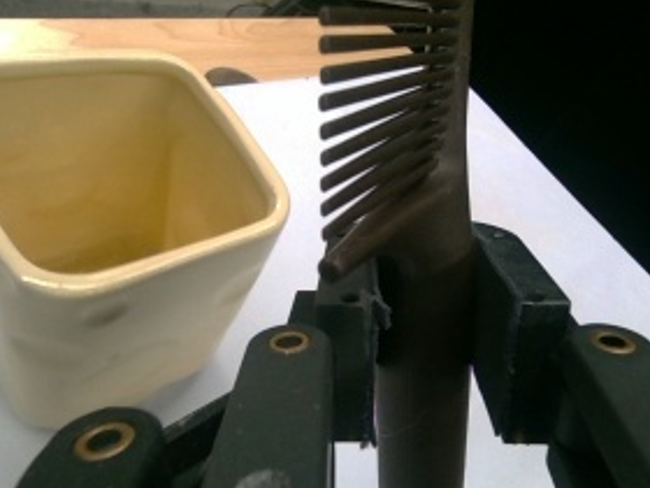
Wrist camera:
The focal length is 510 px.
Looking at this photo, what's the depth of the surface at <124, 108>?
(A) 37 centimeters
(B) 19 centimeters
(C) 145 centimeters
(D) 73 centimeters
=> B
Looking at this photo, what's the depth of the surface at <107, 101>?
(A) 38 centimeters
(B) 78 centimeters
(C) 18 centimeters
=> C
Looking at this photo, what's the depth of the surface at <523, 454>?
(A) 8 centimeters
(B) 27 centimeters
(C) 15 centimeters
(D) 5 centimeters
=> B
